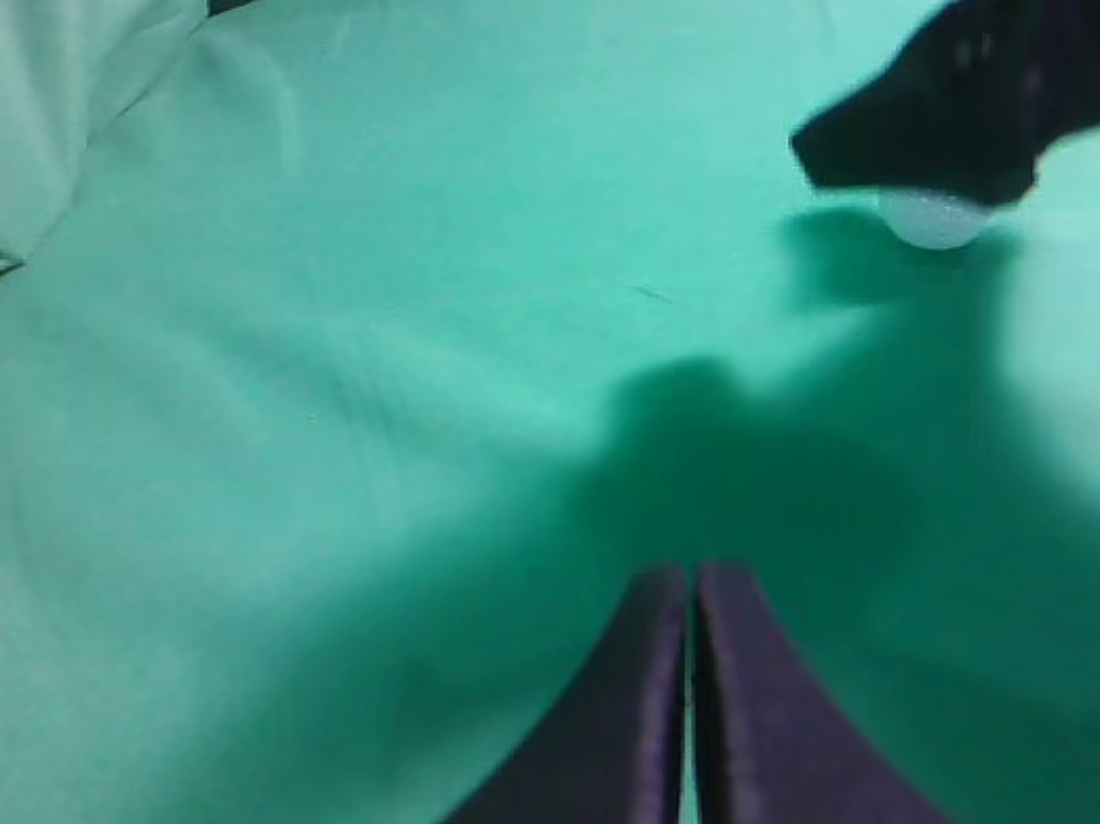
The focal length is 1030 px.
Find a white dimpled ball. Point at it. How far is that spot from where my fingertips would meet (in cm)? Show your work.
Where the fingertips would meet: at (698, 676), depth ≈ 12.0 cm
White dimpled ball: at (934, 220), depth ≈ 33.7 cm
Forward = object depth − fingertip depth = 33.7 − 12.0 = 21.7 cm
Right of the fingertips ≈ 8.2 cm
Down from the fingertips ≈ -8.4 cm
Total distance = √(forward² + right² + down²) = √(21.7² + 8.2² + (-8.4)²) = 24.7 cm
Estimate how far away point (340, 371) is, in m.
0.339
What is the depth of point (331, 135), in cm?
44.1
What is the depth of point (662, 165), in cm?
40.4
